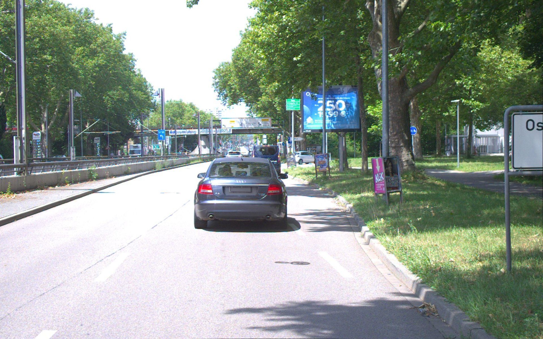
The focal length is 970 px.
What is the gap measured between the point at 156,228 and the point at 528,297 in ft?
37.0

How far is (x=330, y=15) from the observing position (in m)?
44.2

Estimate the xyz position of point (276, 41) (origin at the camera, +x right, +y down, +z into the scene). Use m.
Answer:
(0.33, -6.44, 50.37)

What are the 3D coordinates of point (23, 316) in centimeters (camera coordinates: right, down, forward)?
(-231, 140, 911)

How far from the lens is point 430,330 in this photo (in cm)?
860

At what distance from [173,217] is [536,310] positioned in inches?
613

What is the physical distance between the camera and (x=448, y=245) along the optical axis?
553 inches

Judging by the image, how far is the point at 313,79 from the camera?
170 ft

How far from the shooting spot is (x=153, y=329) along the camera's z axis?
856cm

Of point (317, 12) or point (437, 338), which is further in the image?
point (317, 12)

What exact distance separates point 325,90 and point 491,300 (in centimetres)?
4615

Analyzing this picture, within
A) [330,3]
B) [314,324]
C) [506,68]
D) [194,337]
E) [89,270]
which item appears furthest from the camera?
[506,68]

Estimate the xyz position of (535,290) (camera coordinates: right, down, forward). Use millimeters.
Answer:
(2574, 1196, 9386)

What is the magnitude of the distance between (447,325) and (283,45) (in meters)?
43.2

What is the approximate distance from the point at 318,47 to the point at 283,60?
1.99 m

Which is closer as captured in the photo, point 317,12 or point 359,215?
point 359,215

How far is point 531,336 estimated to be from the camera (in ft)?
24.4

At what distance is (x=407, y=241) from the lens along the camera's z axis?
1507 centimetres

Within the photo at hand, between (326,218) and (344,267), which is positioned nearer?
(344,267)

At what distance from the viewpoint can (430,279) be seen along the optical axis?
35.1 ft

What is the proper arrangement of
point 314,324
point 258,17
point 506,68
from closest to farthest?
point 314,324
point 258,17
point 506,68

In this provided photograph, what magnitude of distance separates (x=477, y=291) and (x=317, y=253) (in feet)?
18.6

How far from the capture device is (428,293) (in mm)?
10227
